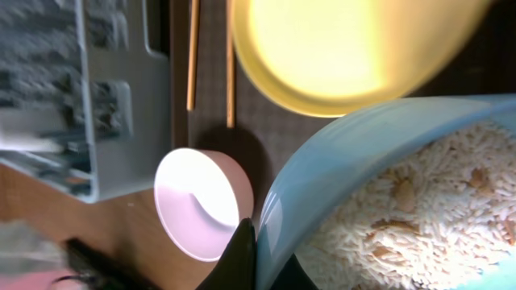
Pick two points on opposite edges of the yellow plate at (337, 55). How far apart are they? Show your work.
Physical size ≈ 16.4 cm
Edges: (239, 58), (450, 58)
Size in pixels = 450 - 239 = 211 px
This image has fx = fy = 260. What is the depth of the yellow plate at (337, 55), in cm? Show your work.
Depth = focal length * physical size / size in pixels = 260 * 16.4 / 211 = 20.2 cm
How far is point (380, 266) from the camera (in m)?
0.10
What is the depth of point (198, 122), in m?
0.31
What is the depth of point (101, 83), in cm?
26.5
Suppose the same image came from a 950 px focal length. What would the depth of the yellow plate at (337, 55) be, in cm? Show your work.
Depth = focal length * physical size / size in pixels = 950 * 16.4 / 211 = 73.8 cm
